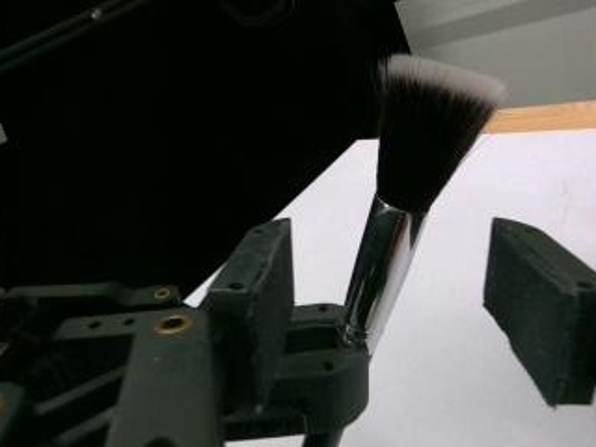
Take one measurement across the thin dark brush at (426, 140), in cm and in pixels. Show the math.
Actual size: about 3.1 cm
Edge pixels: (409, 209), (445, 66)
Apparent size = sqrt((445 - 409)^2 + (209 - 66)^2) = 147 px
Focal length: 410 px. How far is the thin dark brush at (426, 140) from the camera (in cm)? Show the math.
Distance = focal length * actual size / apparent size = 410 * 3.1 / 147 = 8.6 cm
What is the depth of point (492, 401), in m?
0.237
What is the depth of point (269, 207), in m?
1.443
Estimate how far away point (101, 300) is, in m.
0.133
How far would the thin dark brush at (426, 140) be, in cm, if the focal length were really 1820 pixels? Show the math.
Distance = focal length * actual size / apparent size = 1820 * 3.1 / 147 = 38.4 cm
